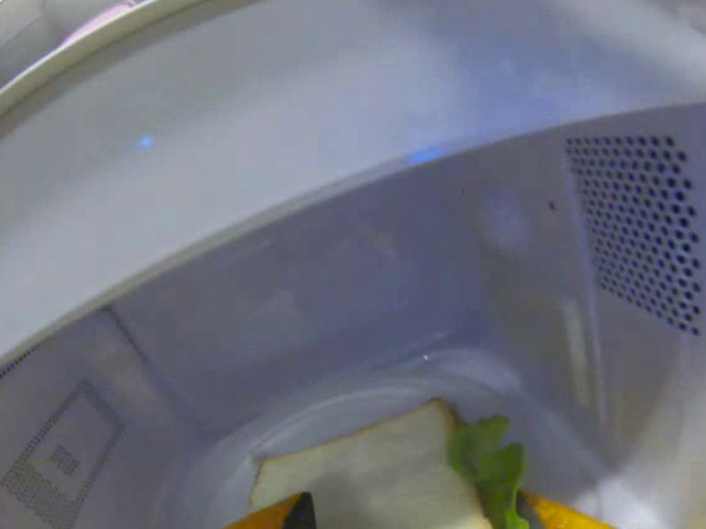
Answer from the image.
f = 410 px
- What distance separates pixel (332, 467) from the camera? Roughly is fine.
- The camera is 169 millimeters from pixel (332, 467).
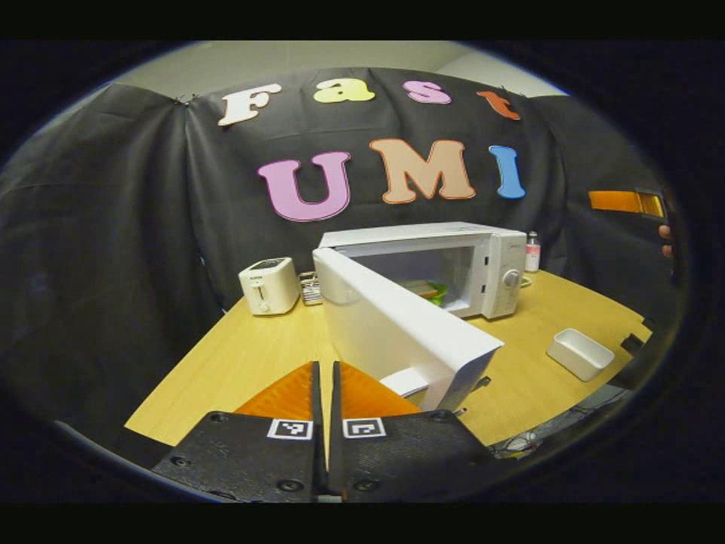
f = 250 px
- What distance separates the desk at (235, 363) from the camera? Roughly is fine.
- The camera is 406 millimeters from the desk at (235, 363).
